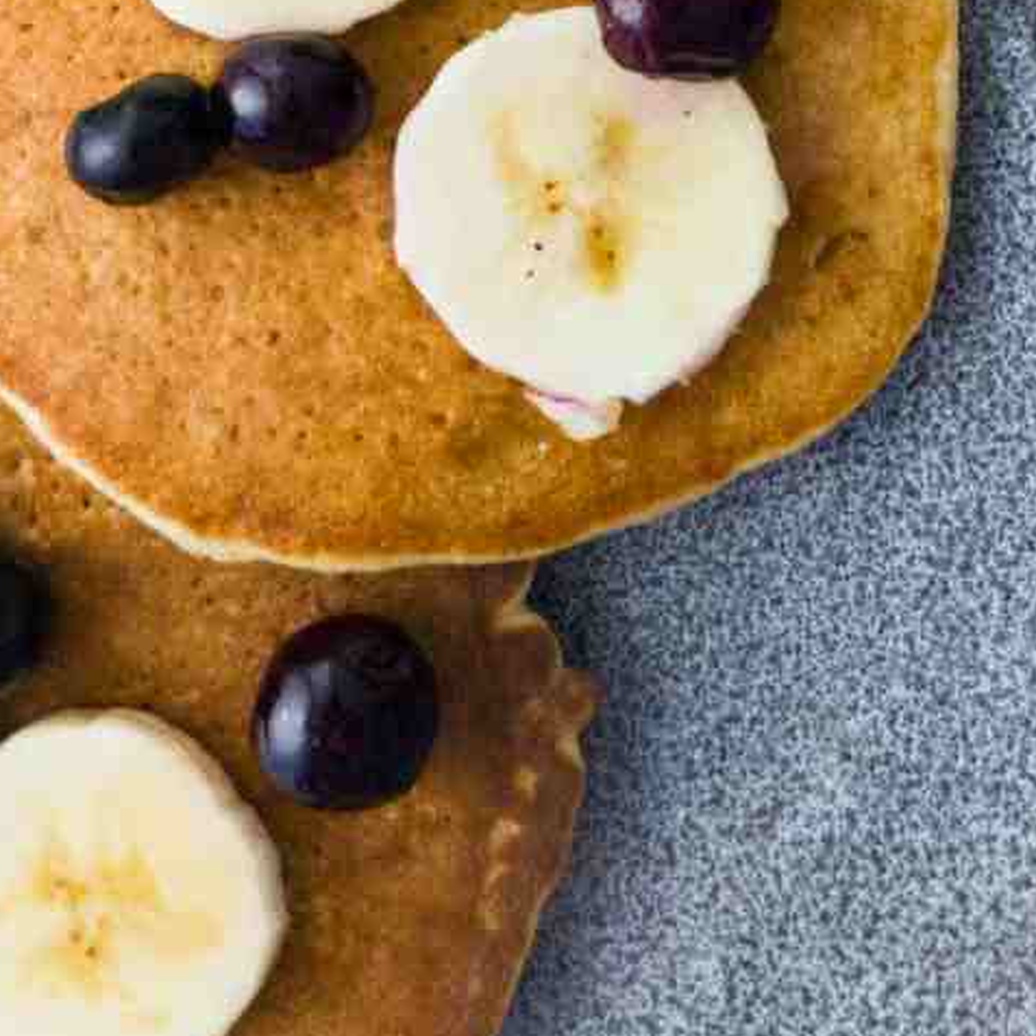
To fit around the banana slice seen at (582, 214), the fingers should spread 3.2 cm.
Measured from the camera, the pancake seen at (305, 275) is 33.1 cm away.
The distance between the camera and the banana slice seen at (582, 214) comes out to 32.4 cm.
